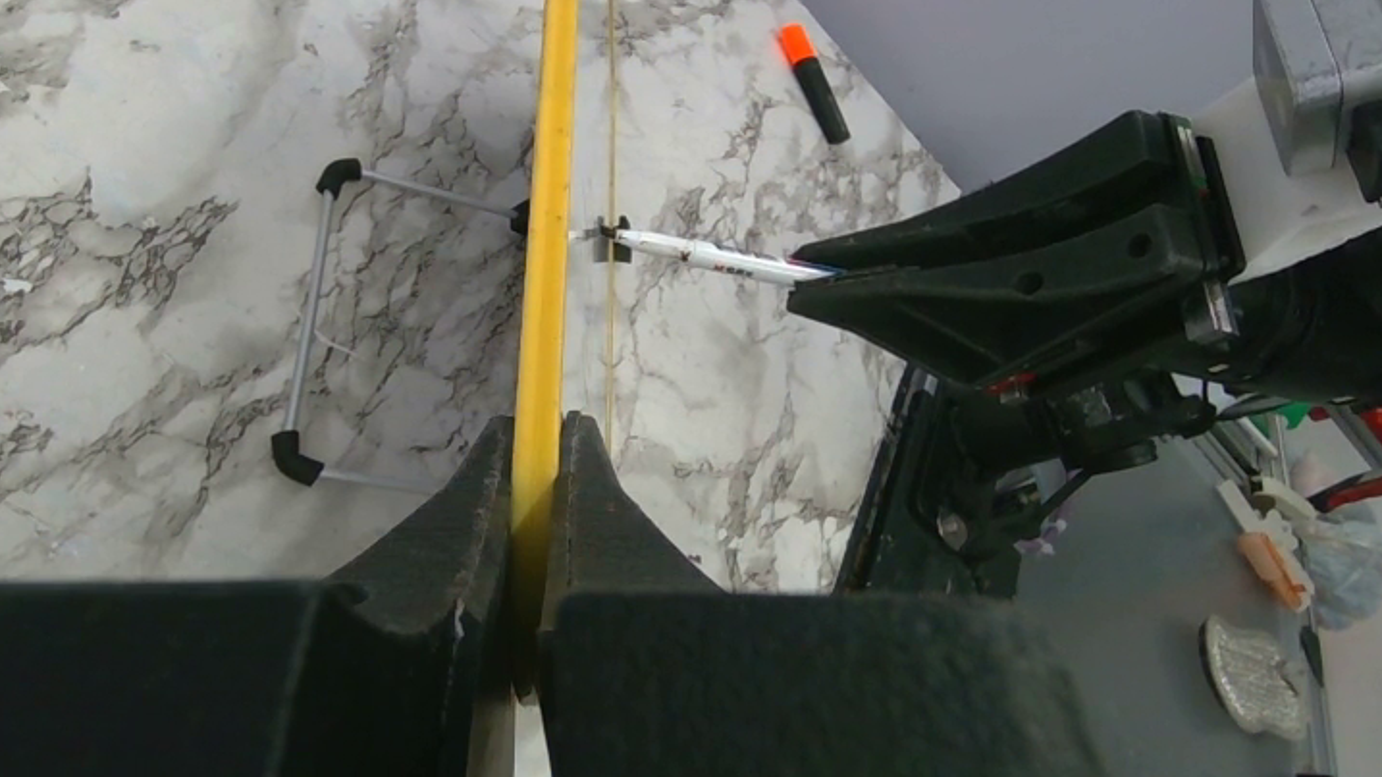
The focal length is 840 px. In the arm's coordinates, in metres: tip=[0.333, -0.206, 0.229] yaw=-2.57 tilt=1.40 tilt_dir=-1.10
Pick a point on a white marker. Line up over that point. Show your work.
White marker: at (781, 267)
Spot straight below the gripper: (252, 615)
Gap right in the picture ≈ 0.134 m
Gap up in the picture ≈ 0.114 m
Picture right, in the arm's axes = (cos(yaw), sin(yaw)) = (cos(-2.57), sin(-2.57)) = (-0.841, -0.541)
Picture up, in the arm's axes = (-sin(yaw), cos(yaw)) = (0.541, -0.841)
Move = gap right × picture right + gap up × picture up = 0.134 × (-0.841, -0.541) + 0.114 × (0.541, -0.841) = (-0.051, -0.168) m
Goal = tip + move = (0.333, -0.206) + (-0.051, -0.168) = (0.282, -0.374) m
Distance to move = √((-0.051)² + (-0.168)²) = 0.176 m
Lined up to begin with (within 0.02 m)? 0.176 ≥ 0.02, so no
